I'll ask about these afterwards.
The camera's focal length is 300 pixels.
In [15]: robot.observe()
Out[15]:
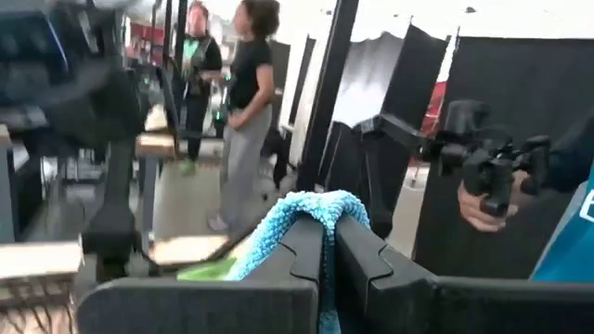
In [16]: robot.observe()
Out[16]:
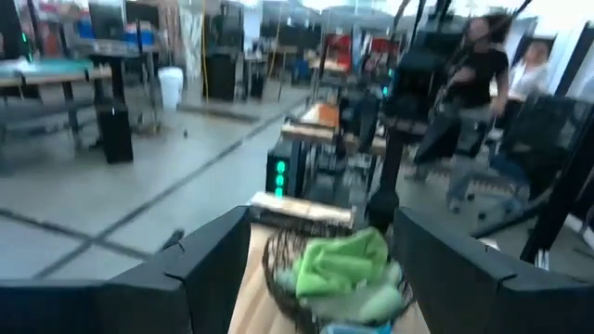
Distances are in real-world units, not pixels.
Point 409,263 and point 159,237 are 238.5 centimeters apart.
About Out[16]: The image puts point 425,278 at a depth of 8.5 centimeters.
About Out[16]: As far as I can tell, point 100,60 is 367.0 centimeters from the camera.
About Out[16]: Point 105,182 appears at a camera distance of 284.0 centimeters.
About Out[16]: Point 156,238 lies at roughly 215.8 centimeters from the camera.
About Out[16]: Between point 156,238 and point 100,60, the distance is 277.5 centimeters.
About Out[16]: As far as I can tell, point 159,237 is 218.2 centimeters from the camera.
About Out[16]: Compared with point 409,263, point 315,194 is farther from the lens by 249.6 centimeters.
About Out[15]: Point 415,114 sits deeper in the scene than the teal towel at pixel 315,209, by 209.3 centimeters.
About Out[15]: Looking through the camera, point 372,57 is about 283.9 centimeters away.
